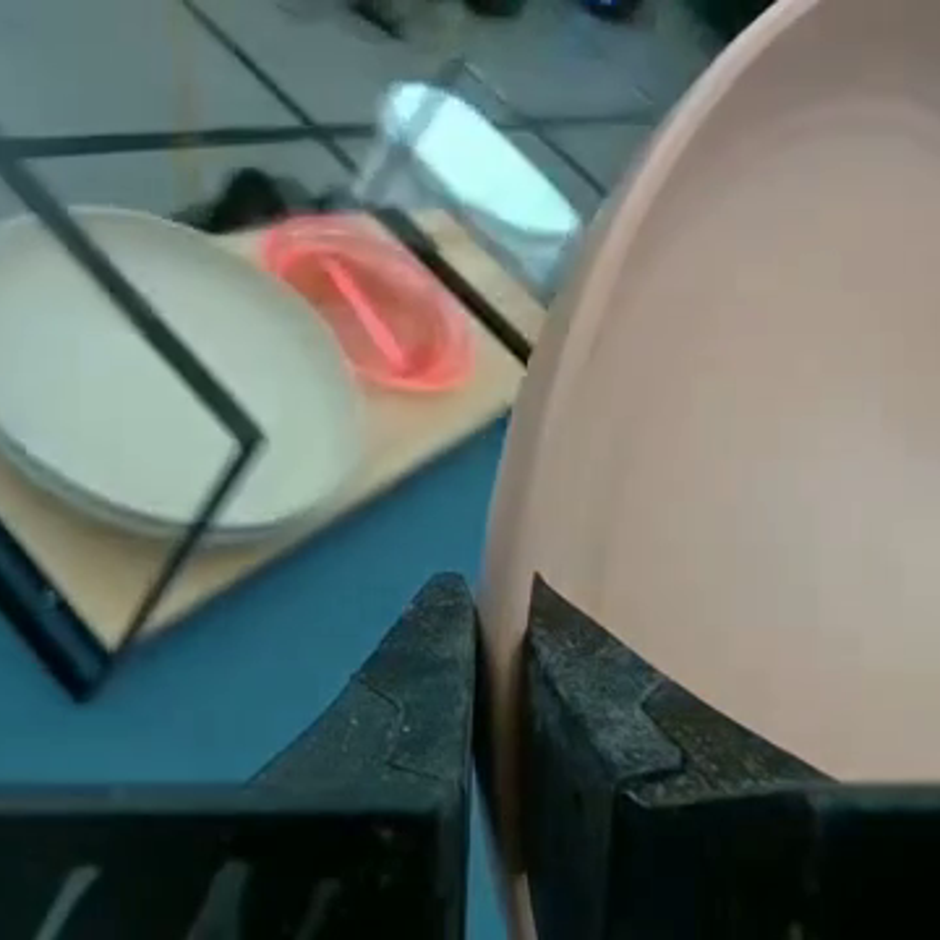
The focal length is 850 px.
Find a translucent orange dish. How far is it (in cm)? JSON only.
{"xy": [392, 314], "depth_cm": 57.9}
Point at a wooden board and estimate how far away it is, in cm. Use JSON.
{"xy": [97, 562], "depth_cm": 34.9}
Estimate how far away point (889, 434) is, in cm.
16.2
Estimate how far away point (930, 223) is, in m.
0.15
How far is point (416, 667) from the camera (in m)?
0.08
